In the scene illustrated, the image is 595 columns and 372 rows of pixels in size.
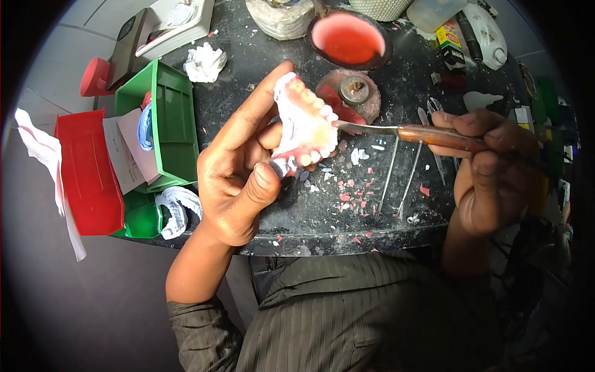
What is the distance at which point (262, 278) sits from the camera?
1.324 ft

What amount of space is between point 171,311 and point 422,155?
477 millimetres

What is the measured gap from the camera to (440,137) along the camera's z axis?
0.273 feet

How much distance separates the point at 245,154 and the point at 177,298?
273 mm

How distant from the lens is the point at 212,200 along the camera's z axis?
13.6 cm

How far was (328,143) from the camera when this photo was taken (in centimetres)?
13.3

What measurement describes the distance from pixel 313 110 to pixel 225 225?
4.05 inches

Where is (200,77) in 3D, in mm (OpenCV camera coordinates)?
(-134, -170, 209)

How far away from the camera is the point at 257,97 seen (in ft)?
0.359

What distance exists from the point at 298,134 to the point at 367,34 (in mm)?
116

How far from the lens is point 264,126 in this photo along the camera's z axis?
6.08 inches

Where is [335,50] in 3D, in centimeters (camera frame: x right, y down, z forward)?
(3.5, -12.3, 12.3)

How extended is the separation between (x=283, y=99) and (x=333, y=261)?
0.871 feet

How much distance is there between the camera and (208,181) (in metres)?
0.131

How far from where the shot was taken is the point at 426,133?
0.087 meters

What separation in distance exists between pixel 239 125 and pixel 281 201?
0.151m

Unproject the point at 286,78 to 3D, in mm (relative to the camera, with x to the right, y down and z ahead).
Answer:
(-5, -74, 103)

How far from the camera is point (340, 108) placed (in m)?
0.172
